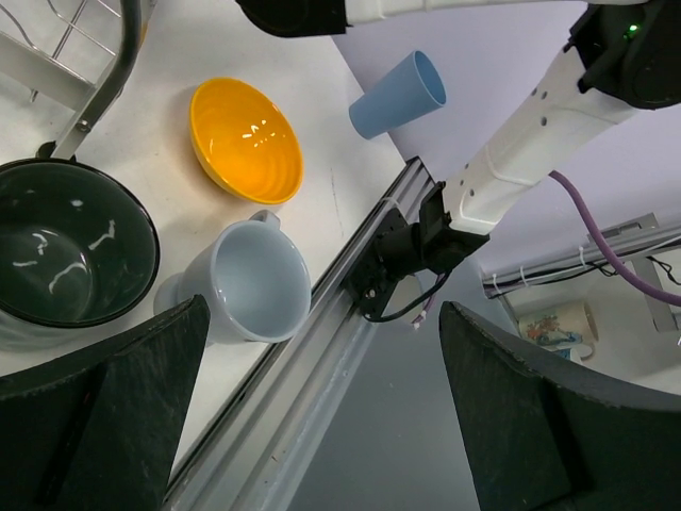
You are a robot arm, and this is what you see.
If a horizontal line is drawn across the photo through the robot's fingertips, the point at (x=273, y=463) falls below it.
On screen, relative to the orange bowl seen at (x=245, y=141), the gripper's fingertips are lower.
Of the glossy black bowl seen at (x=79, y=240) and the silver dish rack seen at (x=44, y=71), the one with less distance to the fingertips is the glossy black bowl.
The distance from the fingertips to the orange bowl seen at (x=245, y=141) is 31.7 cm.
